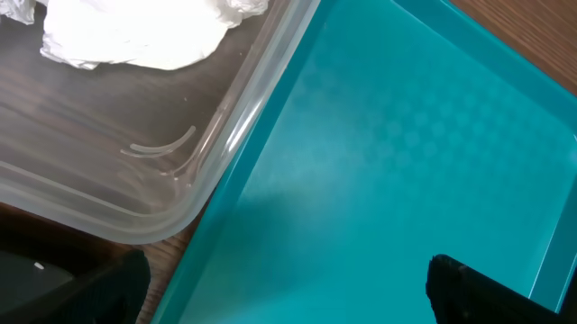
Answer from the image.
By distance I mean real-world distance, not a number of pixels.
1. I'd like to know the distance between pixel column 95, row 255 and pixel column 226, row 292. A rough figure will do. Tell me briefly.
About 8 cm.
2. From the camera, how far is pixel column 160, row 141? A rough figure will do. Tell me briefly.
I'd say 18 cm.
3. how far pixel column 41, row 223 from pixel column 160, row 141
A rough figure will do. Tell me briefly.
It's about 8 cm.
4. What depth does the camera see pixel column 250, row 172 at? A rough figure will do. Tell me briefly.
Roughly 19 cm from the viewpoint.
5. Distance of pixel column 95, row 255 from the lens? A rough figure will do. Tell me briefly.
Its depth is about 17 cm.
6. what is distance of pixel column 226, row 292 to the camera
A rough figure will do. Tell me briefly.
It's about 19 cm away.
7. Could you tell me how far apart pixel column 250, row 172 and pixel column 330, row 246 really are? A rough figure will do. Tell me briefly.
Around 8 cm, point to point.
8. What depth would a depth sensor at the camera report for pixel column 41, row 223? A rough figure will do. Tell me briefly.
The depth is 17 cm.
